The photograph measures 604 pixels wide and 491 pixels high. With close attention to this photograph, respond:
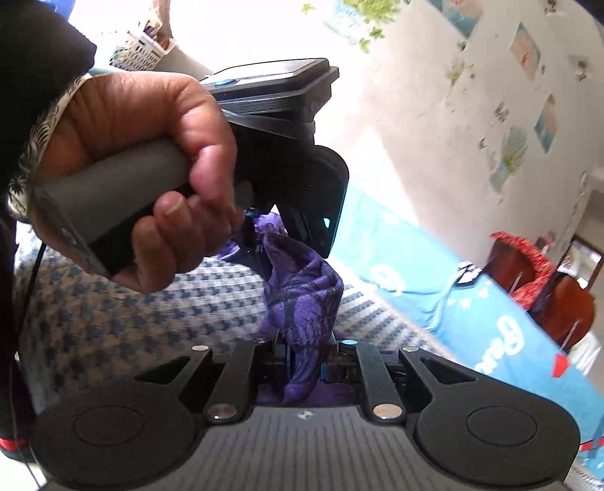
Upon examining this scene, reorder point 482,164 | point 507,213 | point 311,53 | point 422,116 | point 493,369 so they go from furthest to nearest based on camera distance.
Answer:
point 507,213, point 482,164, point 422,116, point 311,53, point 493,369

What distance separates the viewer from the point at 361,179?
111.2 cm

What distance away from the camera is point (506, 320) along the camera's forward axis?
1.467 ft

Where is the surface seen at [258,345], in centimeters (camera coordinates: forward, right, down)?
(8.9, -1.5, 2.8)

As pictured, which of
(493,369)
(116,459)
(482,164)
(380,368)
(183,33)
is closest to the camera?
(116,459)

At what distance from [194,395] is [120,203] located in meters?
0.08

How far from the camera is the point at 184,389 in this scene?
0.06 m

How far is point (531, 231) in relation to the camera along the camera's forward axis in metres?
1.64

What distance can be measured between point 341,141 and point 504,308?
82.8 centimetres

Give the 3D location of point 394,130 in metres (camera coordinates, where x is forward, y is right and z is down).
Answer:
(1.036, 0.376, -0.542)

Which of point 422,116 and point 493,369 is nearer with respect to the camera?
point 493,369

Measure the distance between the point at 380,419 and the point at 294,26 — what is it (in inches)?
43.68

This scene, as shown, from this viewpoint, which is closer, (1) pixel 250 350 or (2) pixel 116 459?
(2) pixel 116 459

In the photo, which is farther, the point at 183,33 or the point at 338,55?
the point at 338,55

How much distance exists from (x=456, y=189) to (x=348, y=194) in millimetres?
965

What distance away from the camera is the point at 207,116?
0.350 ft

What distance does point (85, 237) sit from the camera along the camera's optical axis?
3.25 inches

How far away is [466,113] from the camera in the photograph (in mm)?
1060

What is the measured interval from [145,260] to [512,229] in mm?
2097

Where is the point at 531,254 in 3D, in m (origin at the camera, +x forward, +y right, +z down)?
(1.019, 1.090, -0.032)

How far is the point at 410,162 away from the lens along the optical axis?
1.12m

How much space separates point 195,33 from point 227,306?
962 mm

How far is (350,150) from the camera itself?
1.04 m
